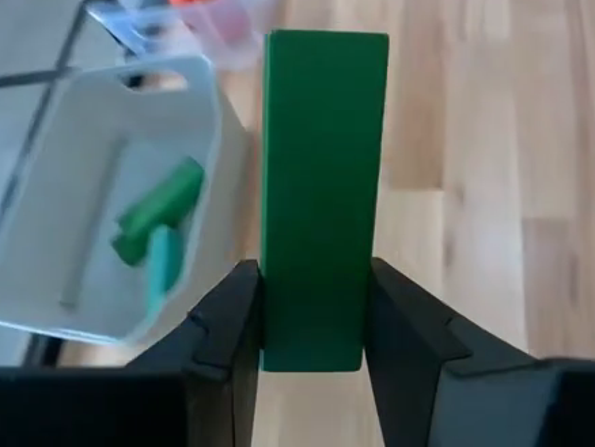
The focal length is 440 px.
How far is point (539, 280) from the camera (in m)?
0.249
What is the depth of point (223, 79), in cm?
39.7
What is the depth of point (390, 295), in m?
0.084
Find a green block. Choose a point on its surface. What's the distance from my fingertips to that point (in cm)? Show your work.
Where the fingertips would meet: at (311, 283), depth ≈ 11.0 cm
Green block: at (326, 67), depth ≈ 8.4 cm
Forward = object depth − fingertip depth = 8.4 − 11.0 = -2.6 cm
Right of the fingertips ≈ 0.1 cm
Down from the fingertips ≈ -4.6 cm
Total distance = √(forward² + right² + down²) = √((-2.6)² + 0.1² + (-4.6)²) = 5.3 cm
